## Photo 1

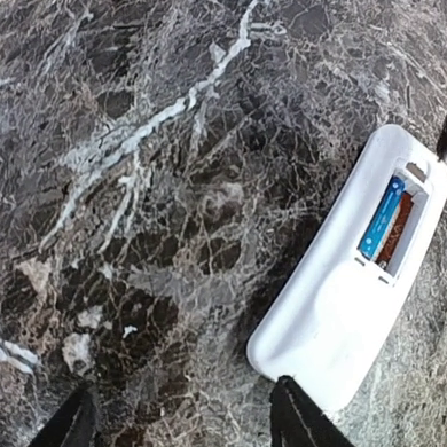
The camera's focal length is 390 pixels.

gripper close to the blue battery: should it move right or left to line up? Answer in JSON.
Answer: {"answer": "right"}
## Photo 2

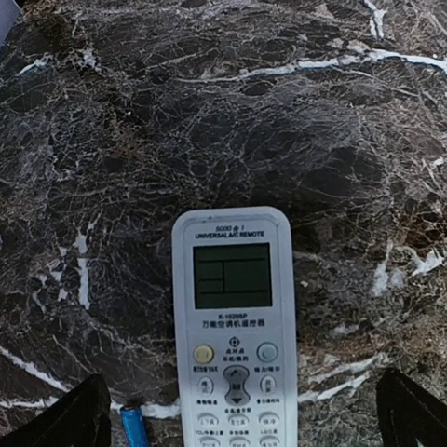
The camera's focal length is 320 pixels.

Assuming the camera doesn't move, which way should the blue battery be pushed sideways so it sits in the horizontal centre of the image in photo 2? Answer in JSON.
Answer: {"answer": "right"}
